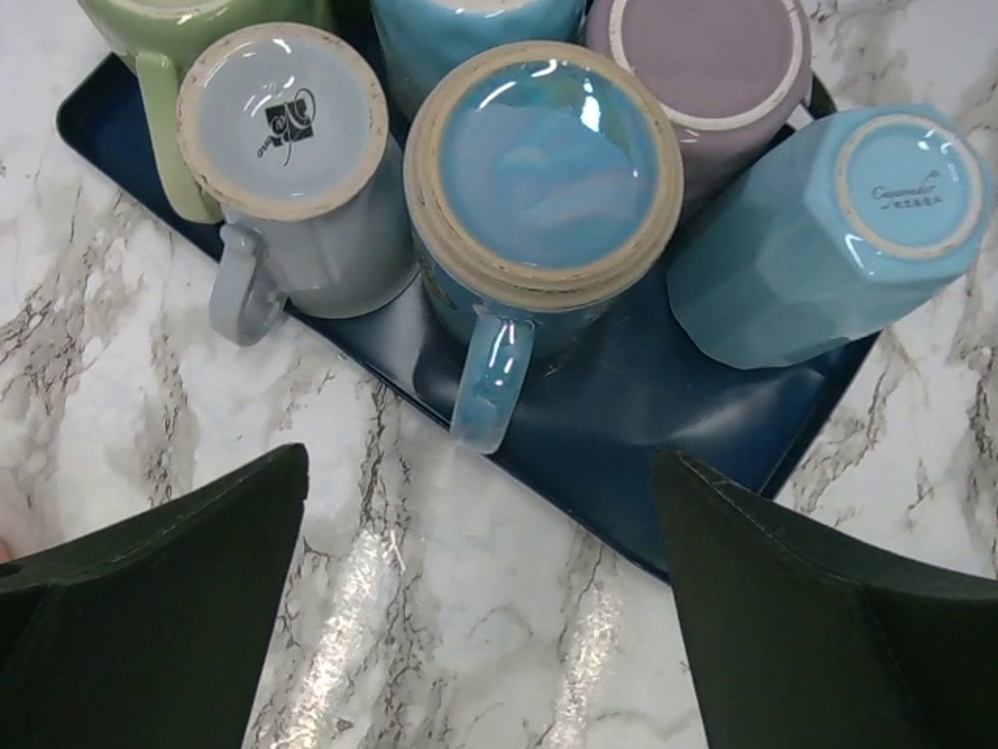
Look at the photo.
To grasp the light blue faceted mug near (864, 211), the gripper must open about 7.1 cm.
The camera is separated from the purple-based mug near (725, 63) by 21.4 cm.
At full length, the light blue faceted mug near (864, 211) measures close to 12.3 cm.
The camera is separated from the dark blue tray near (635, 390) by 28.8 cm.
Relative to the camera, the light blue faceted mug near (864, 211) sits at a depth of 18.5 cm.
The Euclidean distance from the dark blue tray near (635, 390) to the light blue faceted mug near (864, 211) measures 12.7 cm.
